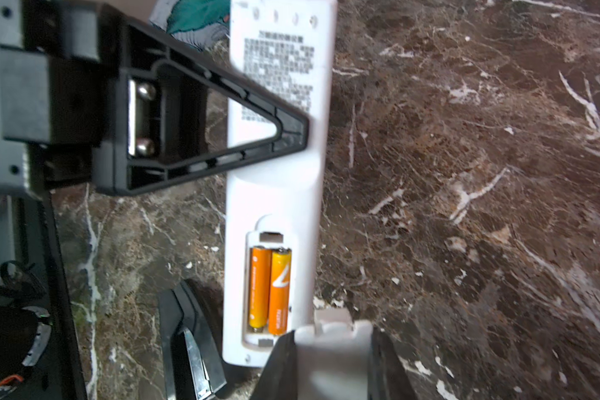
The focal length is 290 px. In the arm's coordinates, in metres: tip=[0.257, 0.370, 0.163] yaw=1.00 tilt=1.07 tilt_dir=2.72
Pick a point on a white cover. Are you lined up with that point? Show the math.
White cover: at (333, 337)
Spot straight below the gripper: (326, 349)
Error right in the picture ≈ 0.006 m
Error up in the picture ≈ 0.002 m
Picture right, in the arm's axes = (cos(yaw), sin(yaw)) = (cos(1.00), sin(1.00)) = (0.540, 0.841)
Picture up, in the arm's axes = (-sin(yaw), cos(yaw)) = (-0.841, 0.540)
Move = error right × picture right + error up × picture up = 0.006 × (0.540, 0.841) + 0.002 × (-0.841, 0.540) = (0.002, 0.006) m
New position = tip + move = (0.257, 0.370) + (0.002, 0.006) = (0.259, 0.376) m
Length of the move = √(0.002² + 0.006²) = 0.006 m
Lined up (within 0.02 m)? 0.006 < 0.02, so yes
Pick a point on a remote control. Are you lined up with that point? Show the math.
Remote control: at (278, 192)
Spot straight below the gripper: (326, 349)
Error right in the picture ≈ -0.026 m
Error up in the picture ≈ 0.066 m
Picture right, in the arm's axes = (cos(yaw), sin(yaw)) = (cos(1.00), sin(1.00)) = (0.540, 0.841)
Picture up, in the arm's axes = (-sin(yaw), cos(yaw)) = (-0.841, 0.540)
Move = error right × picture right + error up × picture up = -0.026 × (0.540, 0.841) + 0.066 × (-0.841, 0.540) = (-0.070, 0.014) m
New position = tip + move = (0.257, 0.370) + (-0.070, 0.014) = (0.187, 0.384) m
Length of the move = √((-0.070)² + 0.014²) = 0.071 m
Lined up (within 0.02 m)? 0.071 ≥ 0.02, so no
